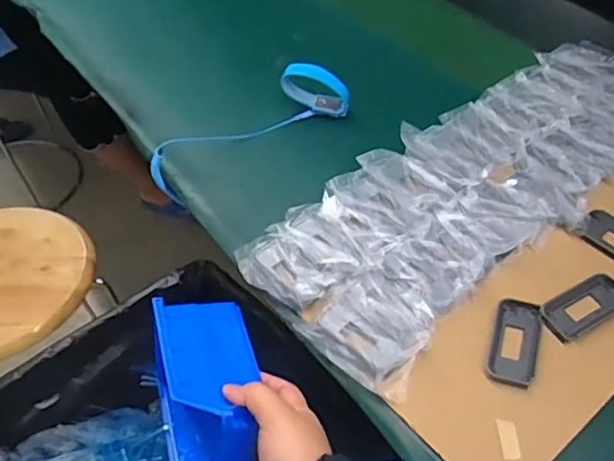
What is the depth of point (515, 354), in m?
0.466
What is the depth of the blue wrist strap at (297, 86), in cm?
63.8
